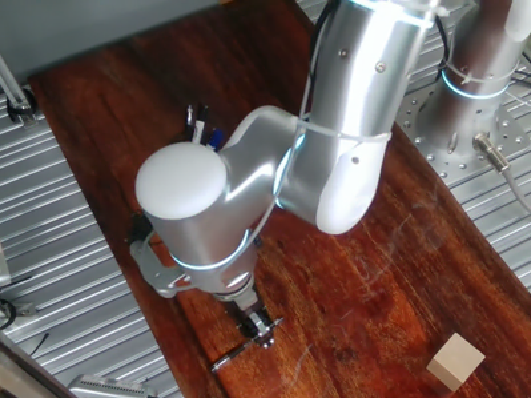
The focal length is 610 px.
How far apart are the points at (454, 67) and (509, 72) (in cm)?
9.1
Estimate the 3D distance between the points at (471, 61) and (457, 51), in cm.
3.3
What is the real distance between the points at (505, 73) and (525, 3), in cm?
17.0
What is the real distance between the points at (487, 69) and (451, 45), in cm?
7.7
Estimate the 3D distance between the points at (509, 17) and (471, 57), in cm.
10.7
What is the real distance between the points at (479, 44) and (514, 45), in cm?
5.4
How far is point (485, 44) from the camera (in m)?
0.98
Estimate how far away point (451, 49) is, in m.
1.05
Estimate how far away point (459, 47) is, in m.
1.02
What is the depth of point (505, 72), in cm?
103.1
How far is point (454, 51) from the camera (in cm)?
103.7
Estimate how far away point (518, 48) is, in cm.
99.1
